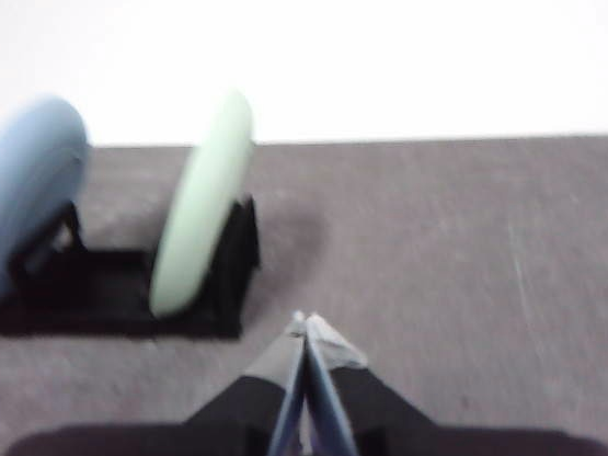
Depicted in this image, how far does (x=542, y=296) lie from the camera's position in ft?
1.41

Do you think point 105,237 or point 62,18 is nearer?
point 105,237

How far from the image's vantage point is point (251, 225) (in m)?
0.45

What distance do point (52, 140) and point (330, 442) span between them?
36.7 cm

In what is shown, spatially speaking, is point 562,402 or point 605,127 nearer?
point 562,402

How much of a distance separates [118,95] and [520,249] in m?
0.63

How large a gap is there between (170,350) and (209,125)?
0.19 metres

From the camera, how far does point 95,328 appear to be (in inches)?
16.24

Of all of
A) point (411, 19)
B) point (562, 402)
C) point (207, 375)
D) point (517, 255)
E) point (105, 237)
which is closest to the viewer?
point (562, 402)

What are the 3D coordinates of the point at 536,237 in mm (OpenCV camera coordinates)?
(240, 10, 512)

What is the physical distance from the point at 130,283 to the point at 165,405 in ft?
0.52

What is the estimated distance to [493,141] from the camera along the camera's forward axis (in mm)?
752

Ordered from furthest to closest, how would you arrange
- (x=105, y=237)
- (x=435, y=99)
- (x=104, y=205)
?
1. (x=435, y=99)
2. (x=104, y=205)
3. (x=105, y=237)

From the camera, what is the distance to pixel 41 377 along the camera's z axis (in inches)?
14.90

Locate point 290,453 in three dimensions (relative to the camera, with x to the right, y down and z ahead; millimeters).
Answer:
(-3, 48, 105)

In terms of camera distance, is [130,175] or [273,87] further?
[273,87]

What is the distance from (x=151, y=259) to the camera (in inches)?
15.45

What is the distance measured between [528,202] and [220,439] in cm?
58.9

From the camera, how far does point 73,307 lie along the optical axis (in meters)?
0.44

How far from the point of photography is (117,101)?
79.2 centimetres

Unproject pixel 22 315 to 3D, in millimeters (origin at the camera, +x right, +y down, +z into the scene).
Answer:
(-231, 72, 409)

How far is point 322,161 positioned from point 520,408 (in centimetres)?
45.7

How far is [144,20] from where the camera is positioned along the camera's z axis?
730 millimetres
